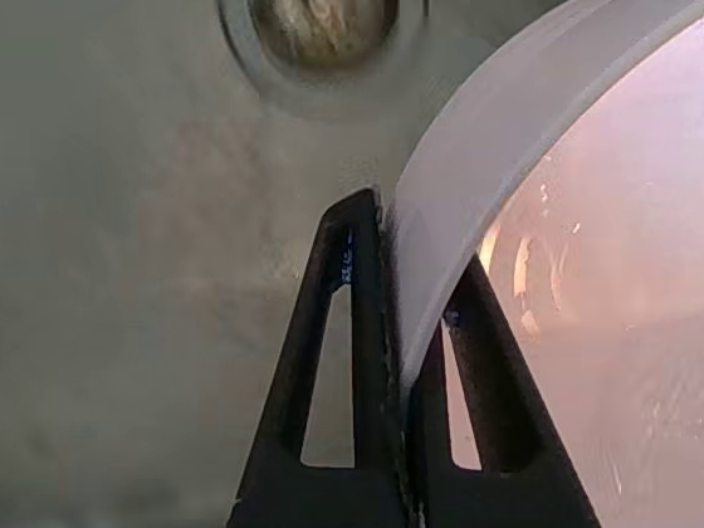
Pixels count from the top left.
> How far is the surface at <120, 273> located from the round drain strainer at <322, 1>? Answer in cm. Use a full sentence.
Going straight from the surface at <120, 273> to the round drain strainer at <322, 1> covers 17.9 centimetres.
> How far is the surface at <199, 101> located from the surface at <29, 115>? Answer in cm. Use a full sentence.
Going straight from the surface at <199, 101> to the surface at <29, 115> covers 8.5 centimetres.
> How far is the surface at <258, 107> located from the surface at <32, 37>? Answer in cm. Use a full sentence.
Going straight from the surface at <258, 107> to the surface at <32, 37> covers 11.8 centimetres.
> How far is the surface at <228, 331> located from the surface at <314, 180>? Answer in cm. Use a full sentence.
Going straight from the surface at <228, 331> to the surface at <314, 180> covers 9.4 centimetres.
